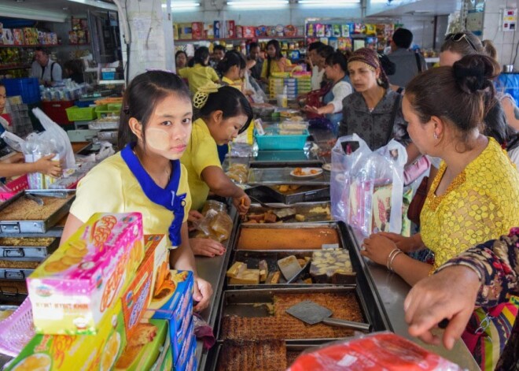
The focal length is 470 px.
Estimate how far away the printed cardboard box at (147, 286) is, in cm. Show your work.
Edge pixels: (164, 235), (126, 335)
Physical size ≈ 24.8 cm
Size in pixels = sqrt((164 - 126)^2 + (335 - 235)^2) = 107 px
Depth = focal length * physical size / size in pixels = 470 * 24.8 / 107 = 108.9 cm
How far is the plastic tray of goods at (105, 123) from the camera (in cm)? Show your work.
Edge pixels: (88, 124), (118, 122)
Physical size ≈ 34.7 cm
Size in pixels = sqrt((118 - 88)^2 + (124 - 122)^2) = 30 px
Depth = focal length * physical size / size in pixels = 470 * 34.7 / 30 = 543.6 cm
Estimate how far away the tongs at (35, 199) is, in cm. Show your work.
Edge pixels: (25, 193), (44, 203)
Physical size ≈ 14.6 cm
Size in pixels = sqrt((44 - 25)^2 + (203 - 193)^2) = 21 px
Depth = focal length * physical size / size in pixels = 470 * 14.6 / 21 = 326.8 cm
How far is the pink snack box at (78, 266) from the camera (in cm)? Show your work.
Edge pixels: (130, 212), (45, 334)
Physical size ≈ 26.3 cm
Size in pixels = sqrt((130 - 45)^2 + (334 - 212)^2) = 149 px
Depth = focal length * physical size / size in pixels = 470 * 26.3 / 149 = 83.0 cm
